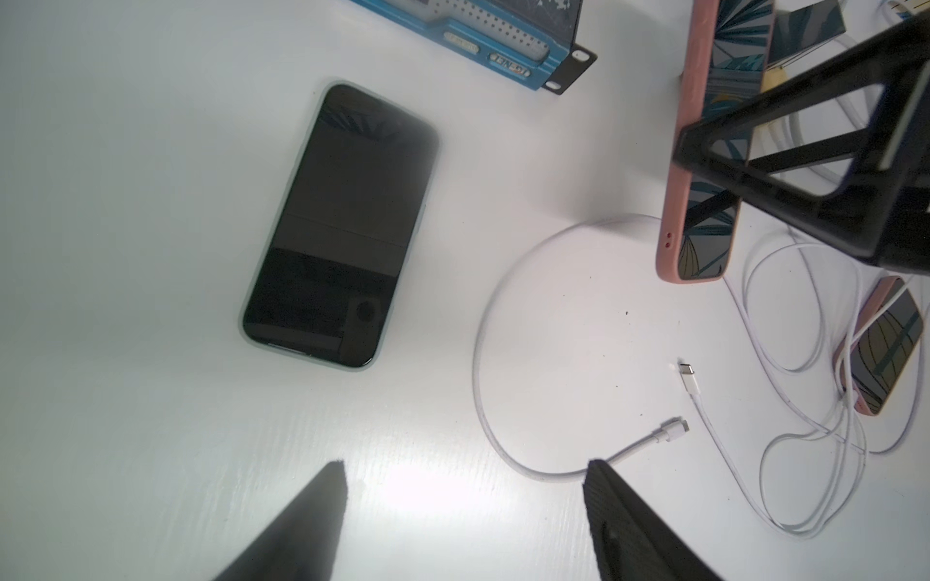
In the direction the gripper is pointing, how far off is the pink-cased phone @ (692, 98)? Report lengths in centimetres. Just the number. 13.2
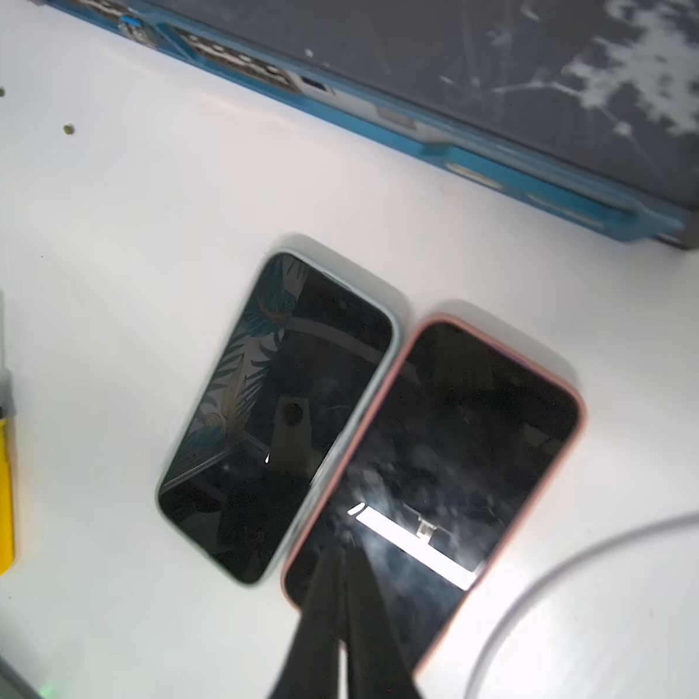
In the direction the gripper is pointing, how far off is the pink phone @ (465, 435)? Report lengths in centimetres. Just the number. 6.8
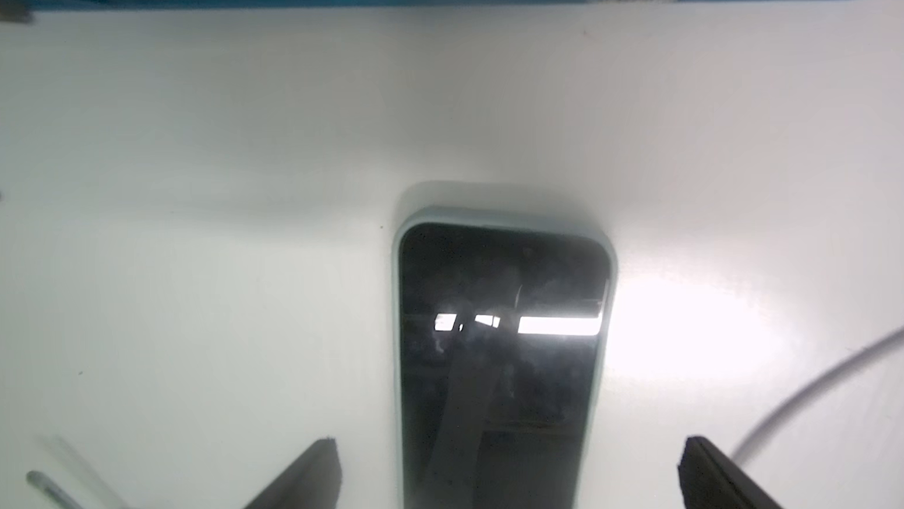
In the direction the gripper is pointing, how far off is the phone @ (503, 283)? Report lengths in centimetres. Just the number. 4.8
